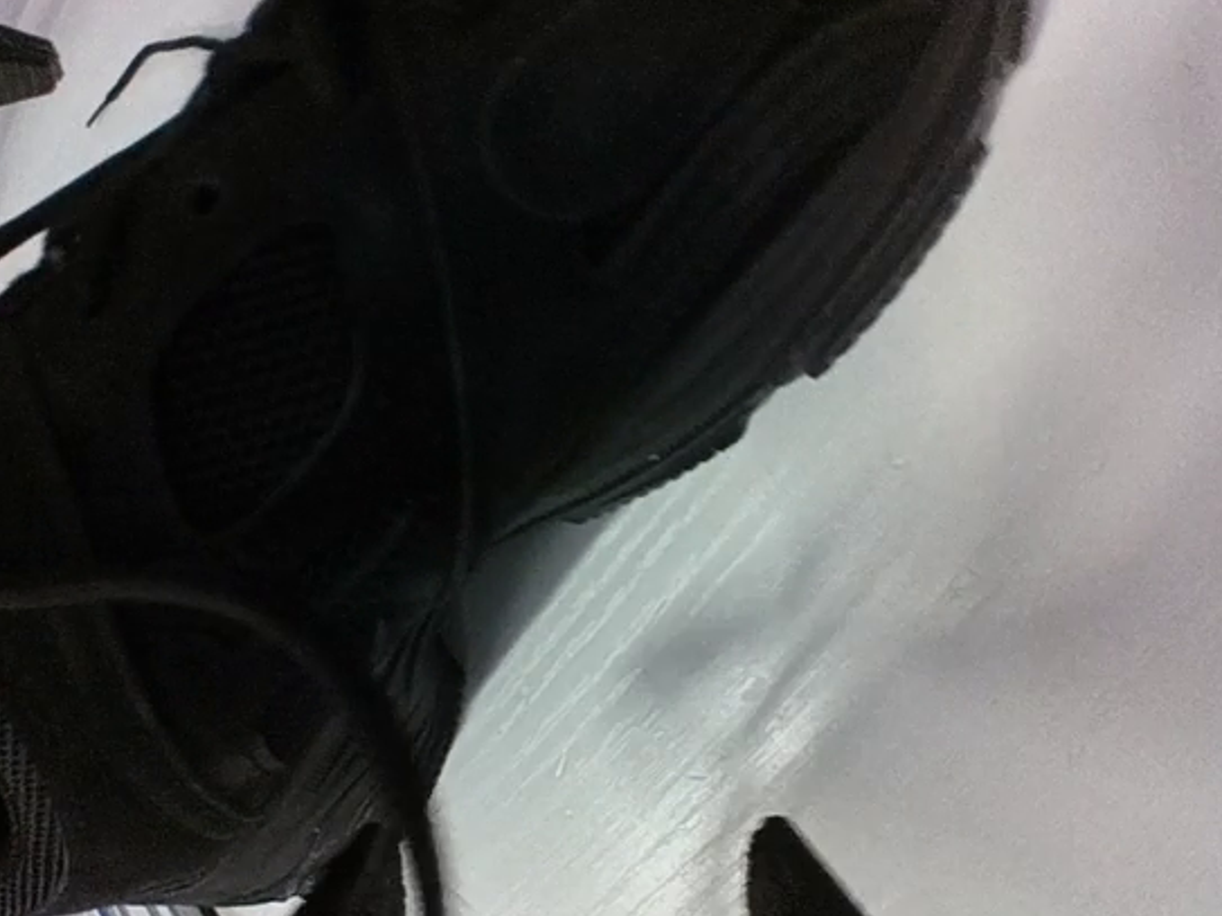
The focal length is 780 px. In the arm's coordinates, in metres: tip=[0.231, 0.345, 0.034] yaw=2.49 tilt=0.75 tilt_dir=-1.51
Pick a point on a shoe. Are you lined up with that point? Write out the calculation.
Shoe: at (475, 248)
Where the gripper would land if lowered straight down: (700, 774)
Offset right in the image: about 0.007 m (measured parallel to the ground, though from here the point appears left of the landing spot)
Offset up in the image: about 0.068 m
Image right, in the arm's axes = (cos(yaw), sin(yaw)) = (cos(2.49), sin(2.49)) = (-0.795, 0.606)
Image up, in the arm's axes = (-sin(yaw), cos(yaw)) = (-0.606, -0.795)
Move = offset right * image right + offset up * image up = 0.007 * (-0.795, 0.606) + 0.068 * (-0.606, -0.795) = (-0.047, -0.050) m
New position = tip + move = (0.231, 0.345) + (-0.047, -0.050) = (0.184, 0.295) m
Distance to move = sqrt((-0.047)^2 + (-0.050)^2) = 0.069 m
Lined up (within 0.02 m)? 0.069 >= 0.02, so no
